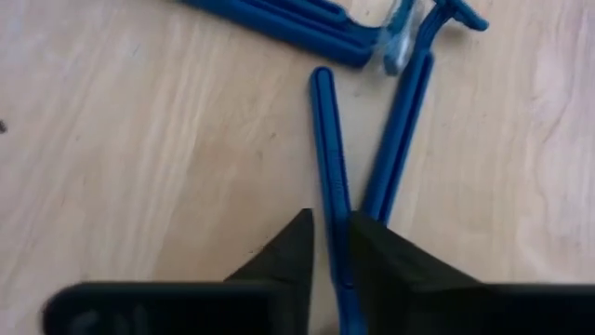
Query: camera to the point at 564,140 distance pls
Result: 11.1 centimeters
Query: Give the depth of the point at 79,38 relative to the camera.
Result: 9.8 centimeters
Query: Could you estimate how far the point at 368,285 is from the camera?
Result: 7.8 centimeters
Query: what is distance of the point at 350,273 to the camera
Result: 9.6 centimeters
